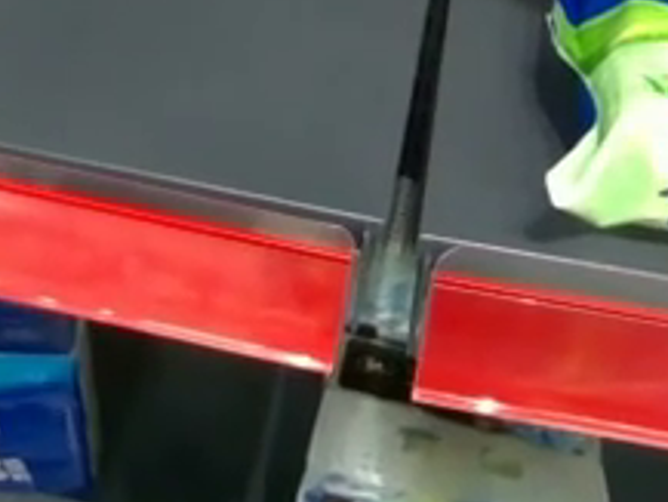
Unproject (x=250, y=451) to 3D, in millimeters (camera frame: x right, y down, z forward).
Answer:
(-60, 137, 715)

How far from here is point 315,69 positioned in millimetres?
346

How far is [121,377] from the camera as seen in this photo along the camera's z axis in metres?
0.740

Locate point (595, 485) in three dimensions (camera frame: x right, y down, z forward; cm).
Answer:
(11.7, 10.6, 49.4)

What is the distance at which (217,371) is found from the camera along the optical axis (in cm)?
75.1

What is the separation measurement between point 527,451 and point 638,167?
0.813 ft

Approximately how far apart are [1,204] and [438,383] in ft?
0.461

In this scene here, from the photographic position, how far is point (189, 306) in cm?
30.5

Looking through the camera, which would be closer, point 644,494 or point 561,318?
point 561,318

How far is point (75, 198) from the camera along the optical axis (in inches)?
11.94

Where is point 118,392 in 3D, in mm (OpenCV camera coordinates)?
(-157, 102, 733)

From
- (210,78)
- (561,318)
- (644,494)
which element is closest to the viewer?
(561,318)

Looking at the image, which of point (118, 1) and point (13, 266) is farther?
point (118, 1)

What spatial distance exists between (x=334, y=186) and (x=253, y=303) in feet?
0.139

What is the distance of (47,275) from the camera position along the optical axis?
307 mm

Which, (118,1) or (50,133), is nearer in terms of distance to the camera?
(50,133)

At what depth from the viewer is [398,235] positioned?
310 mm

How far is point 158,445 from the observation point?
2.334 ft

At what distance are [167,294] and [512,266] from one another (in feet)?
0.329

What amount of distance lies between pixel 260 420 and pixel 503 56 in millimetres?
426

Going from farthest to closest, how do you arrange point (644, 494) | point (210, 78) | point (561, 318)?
point (644, 494) > point (210, 78) > point (561, 318)

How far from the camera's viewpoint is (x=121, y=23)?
35.4 cm
